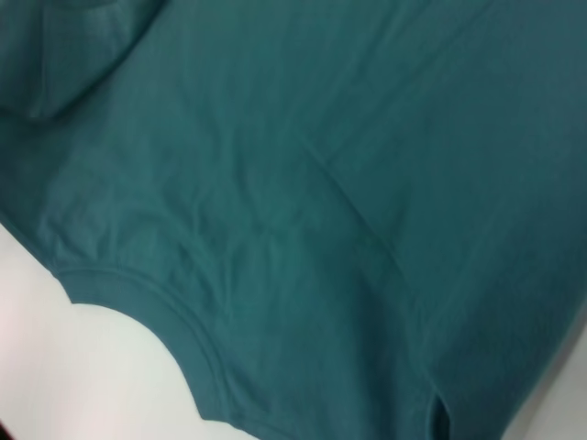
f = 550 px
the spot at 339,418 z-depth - 24.6 cm.
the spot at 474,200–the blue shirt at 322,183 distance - 7.8 cm.
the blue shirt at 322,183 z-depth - 27.7 cm.
